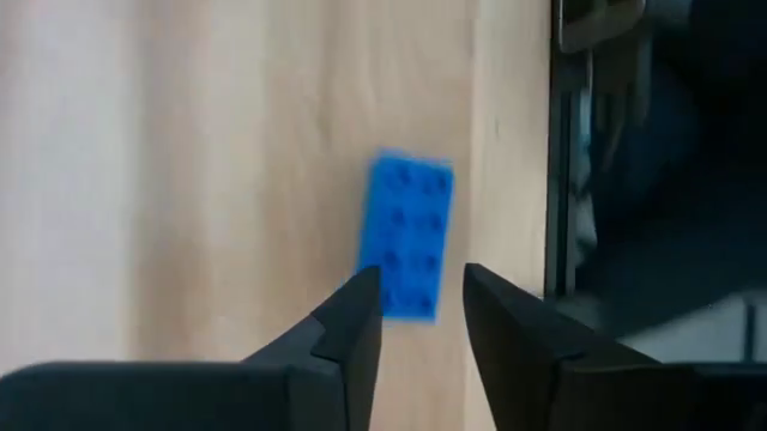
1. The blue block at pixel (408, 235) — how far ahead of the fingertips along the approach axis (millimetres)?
Approximately 43 millimetres.
